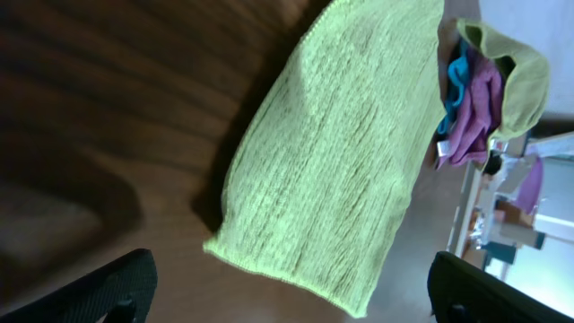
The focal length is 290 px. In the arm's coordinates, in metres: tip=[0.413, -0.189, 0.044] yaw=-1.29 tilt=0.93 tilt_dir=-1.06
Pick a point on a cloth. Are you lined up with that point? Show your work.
Cloth: pixel (479, 117)
Spot straight below the gripper: (189, 218)
Error right in the picture: about 0.448 m
Error up in the picture: about 0.010 m
Picture right, in the arm's axes = (cos(yaw), sin(yaw)) = (cos(-1.29), sin(-1.29)) = (0.277, -0.961)
Picture up, in the arm's axes = (-sin(yaw), cos(yaw)) = (0.961, 0.277)
Move = error right * picture right + error up * picture up = 0.448 * (0.277, -0.961) + 0.010 * (0.961, 0.277) = (0.134, -0.428) m
Goal = tip + move = (0.413, -0.189) + (0.134, -0.428) = (0.547, -0.617) m
Length of the move = sqrt(0.134^2 + (-0.428)^2) = 0.448 m
Lined up (within 0.02 m)? 0.448 >= 0.02, so no
